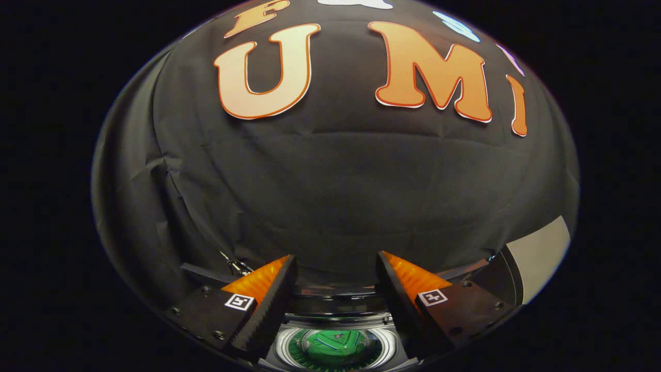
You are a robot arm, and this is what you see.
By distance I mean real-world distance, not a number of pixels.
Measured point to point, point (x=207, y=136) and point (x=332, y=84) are 42.8 cm apart.
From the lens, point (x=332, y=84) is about 31.2 cm away.
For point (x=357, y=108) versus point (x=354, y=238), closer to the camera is point (x=357, y=108).
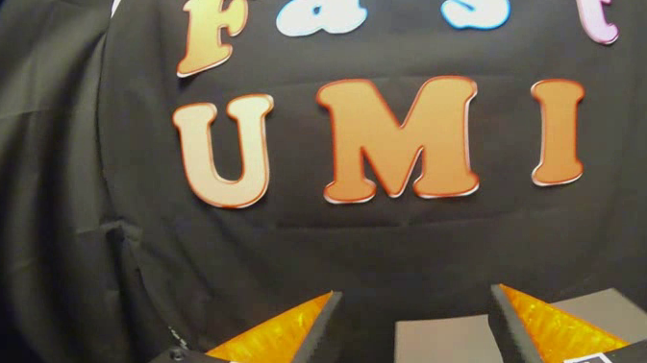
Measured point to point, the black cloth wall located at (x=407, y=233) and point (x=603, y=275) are 66.6 cm apart.
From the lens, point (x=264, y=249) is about 84.7 cm away.
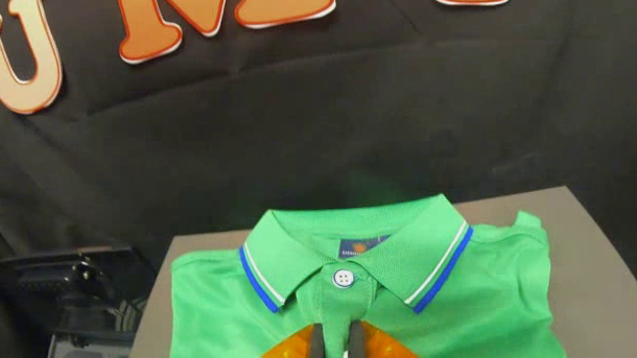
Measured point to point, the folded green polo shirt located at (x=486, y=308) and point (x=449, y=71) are 53.2 cm apart.
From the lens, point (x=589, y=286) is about 17.4 cm away.
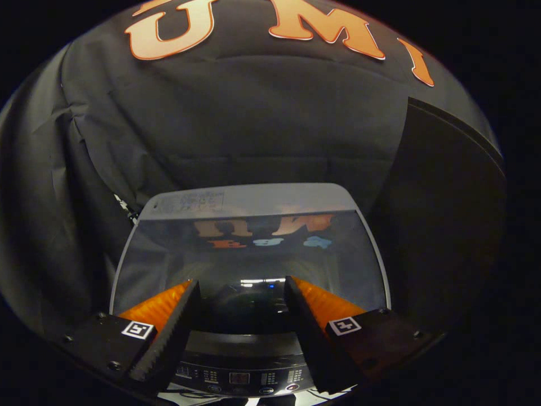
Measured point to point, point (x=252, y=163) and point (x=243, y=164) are 3.0 cm apart.
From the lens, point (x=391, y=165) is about 59.6 cm away.
